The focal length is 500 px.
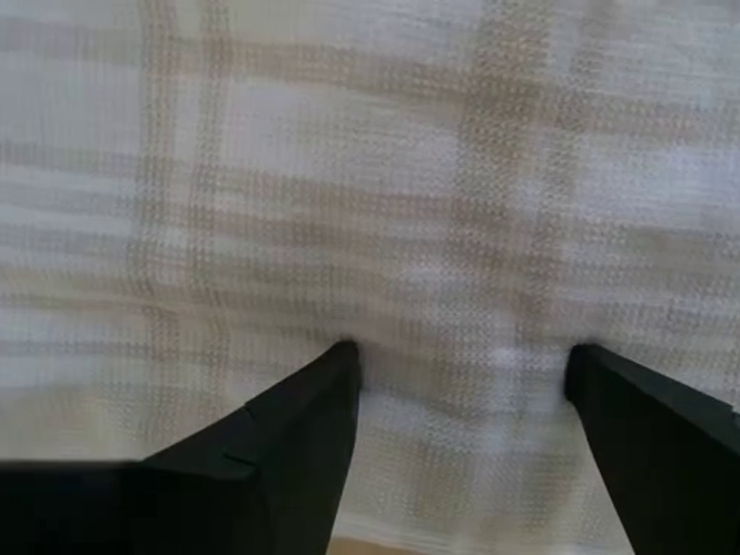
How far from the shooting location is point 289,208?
0.313 ft

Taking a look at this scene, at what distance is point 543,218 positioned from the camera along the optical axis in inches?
3.50

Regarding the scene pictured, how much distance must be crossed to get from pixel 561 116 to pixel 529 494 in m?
0.08

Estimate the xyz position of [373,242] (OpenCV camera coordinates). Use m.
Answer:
(0.001, -0.007, 0.095)

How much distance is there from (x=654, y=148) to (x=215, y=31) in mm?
79

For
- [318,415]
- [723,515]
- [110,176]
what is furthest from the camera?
[110,176]

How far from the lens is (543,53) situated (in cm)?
8.1

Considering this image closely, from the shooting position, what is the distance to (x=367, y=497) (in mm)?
110

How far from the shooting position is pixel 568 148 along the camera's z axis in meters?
0.09

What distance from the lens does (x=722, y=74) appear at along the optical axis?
78 millimetres

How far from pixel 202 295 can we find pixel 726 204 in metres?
0.10

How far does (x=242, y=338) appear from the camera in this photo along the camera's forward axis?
10.5 centimetres

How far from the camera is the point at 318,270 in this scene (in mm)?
98

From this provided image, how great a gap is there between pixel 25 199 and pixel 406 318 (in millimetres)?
78

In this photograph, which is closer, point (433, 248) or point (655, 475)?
point (655, 475)

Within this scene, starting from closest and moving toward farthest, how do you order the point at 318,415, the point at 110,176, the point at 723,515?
the point at 723,515 < the point at 318,415 < the point at 110,176

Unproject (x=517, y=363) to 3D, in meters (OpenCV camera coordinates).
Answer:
(0.029, 0.017, 0.097)

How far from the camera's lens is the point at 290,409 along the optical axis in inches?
2.93

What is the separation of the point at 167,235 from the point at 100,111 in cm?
2.5

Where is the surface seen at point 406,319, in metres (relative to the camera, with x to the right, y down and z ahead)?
(0.007, 0.008, 0.098)

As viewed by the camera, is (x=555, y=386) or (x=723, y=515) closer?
(x=723, y=515)

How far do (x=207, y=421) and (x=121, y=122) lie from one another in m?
0.06

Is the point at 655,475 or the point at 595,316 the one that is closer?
the point at 655,475
